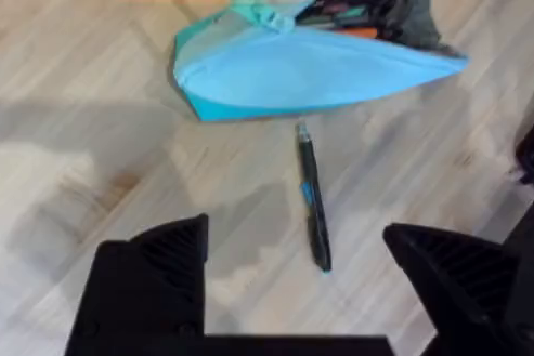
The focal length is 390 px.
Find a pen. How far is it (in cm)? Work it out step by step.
Location: (315, 197)
Opposite edges: (301, 124), (323, 271)
Size in the image = √((323 - 301)² + (271 - 124)²) = 149 px
Physical size ≈ 14.1 cm
Depth = focal length × physical size / size in the image = 390 × 14.1 / 149 = 36.9 cm
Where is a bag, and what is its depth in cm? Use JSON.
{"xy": [299, 67], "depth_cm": 28.3}
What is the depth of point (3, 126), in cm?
28.9
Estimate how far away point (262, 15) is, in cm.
24.2
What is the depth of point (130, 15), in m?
0.31
